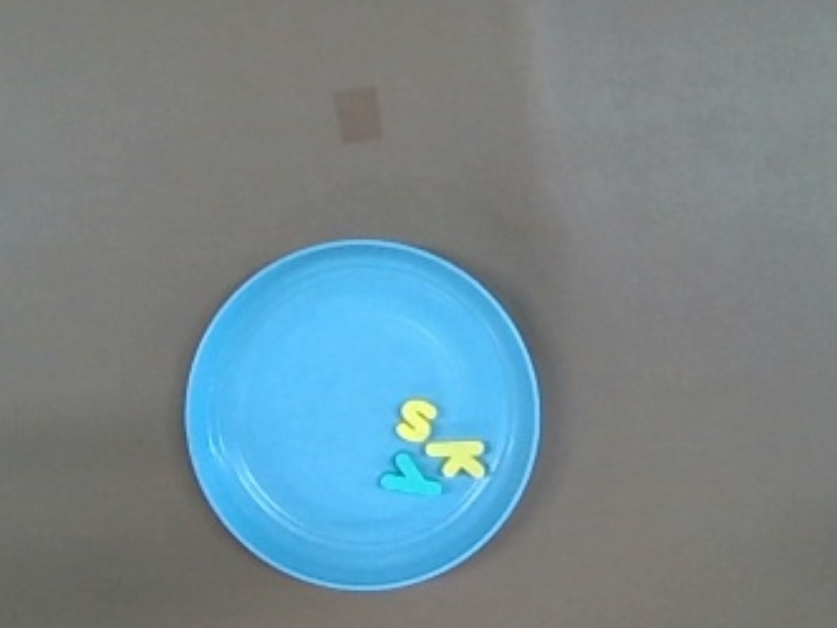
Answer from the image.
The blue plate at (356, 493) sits 22.2 in from the camera.
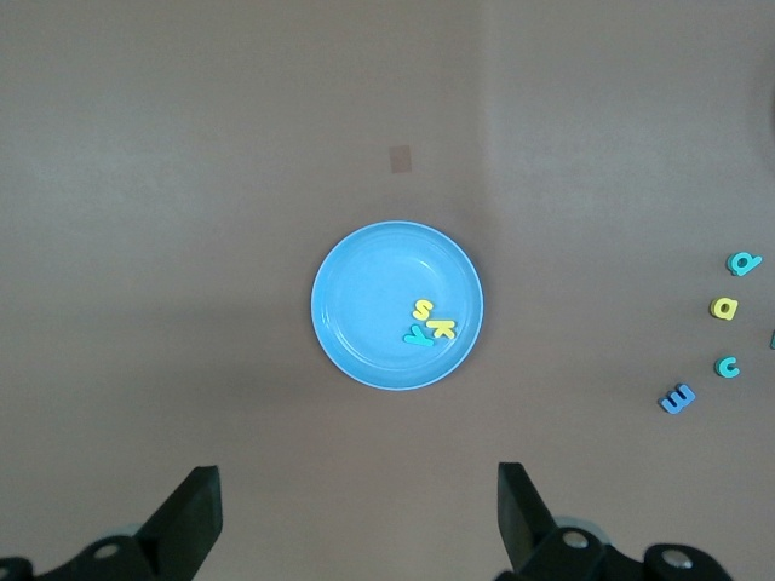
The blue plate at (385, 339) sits 22.1 in from the camera.
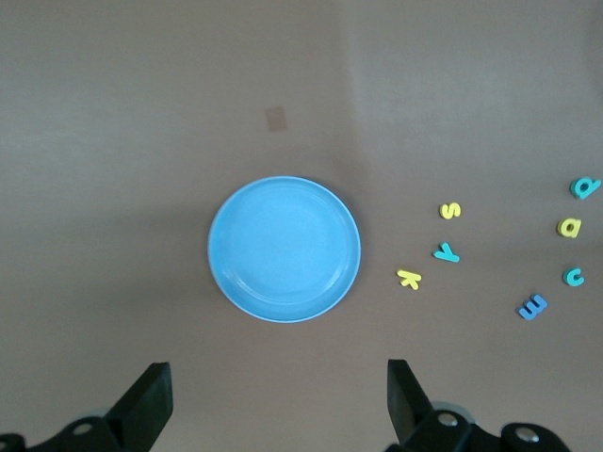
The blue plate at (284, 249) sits 19.4 in from the camera.
